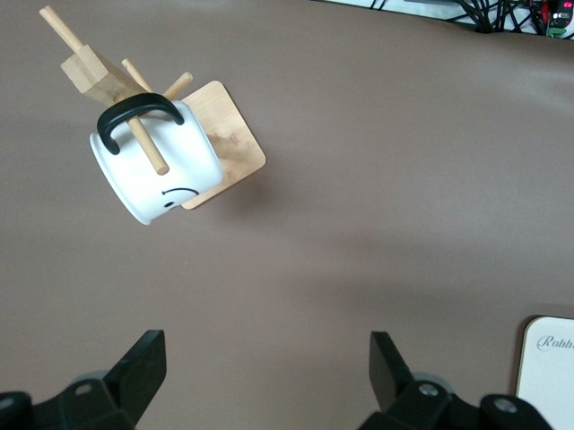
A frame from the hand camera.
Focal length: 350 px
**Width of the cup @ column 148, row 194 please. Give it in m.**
0.09 m.

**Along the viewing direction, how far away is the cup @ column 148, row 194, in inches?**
12 in.

